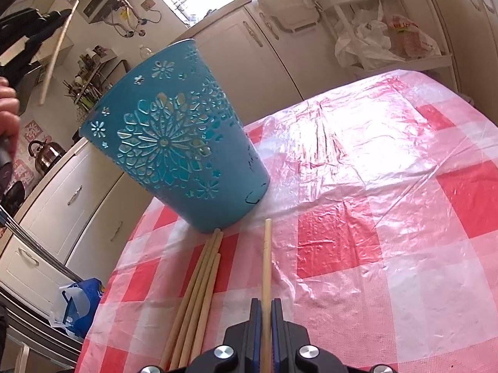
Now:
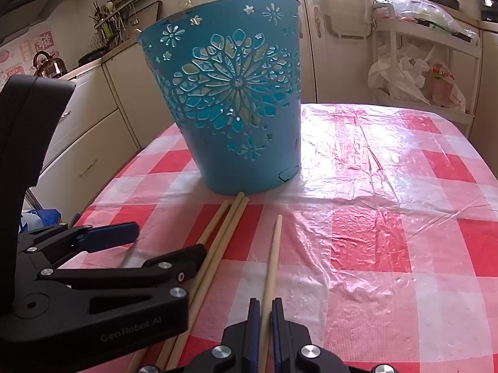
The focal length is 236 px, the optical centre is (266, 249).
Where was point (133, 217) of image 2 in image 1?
[145, 273]
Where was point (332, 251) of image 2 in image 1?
[298, 261]
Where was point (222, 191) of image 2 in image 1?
[205, 231]
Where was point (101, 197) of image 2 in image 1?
[121, 261]
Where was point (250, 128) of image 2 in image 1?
[196, 173]
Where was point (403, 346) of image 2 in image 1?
[375, 348]
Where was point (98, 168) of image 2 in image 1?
[127, 228]
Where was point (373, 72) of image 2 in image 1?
[339, 52]
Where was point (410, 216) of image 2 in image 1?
[379, 195]
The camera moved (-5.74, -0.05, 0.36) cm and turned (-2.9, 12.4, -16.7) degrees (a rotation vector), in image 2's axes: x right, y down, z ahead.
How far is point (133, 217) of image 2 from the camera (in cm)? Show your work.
Same point in image 1: (145, 273)
Lens distortion: too large to triangulate
Depth ≈ 21.1 cm
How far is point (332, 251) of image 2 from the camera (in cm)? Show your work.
Same point in image 1: (298, 261)
Lens distortion: small
Without the rotation = (298, 261) rotated by (2.9, -12.4, 16.7) degrees = (244, 250)
Shift in x = 244 - 332 = -88 px
Pixels from centre = 244 - 266 = -22 px
Depth = (focal length × move right - pixels from centre × move ahead) / shift = (236 × (-5.74) - (-22) × 0.36) / (-88) = (-1354.64 - (-7.92)) / (-88) = -1346.72 / (-88) = 15.3 cm
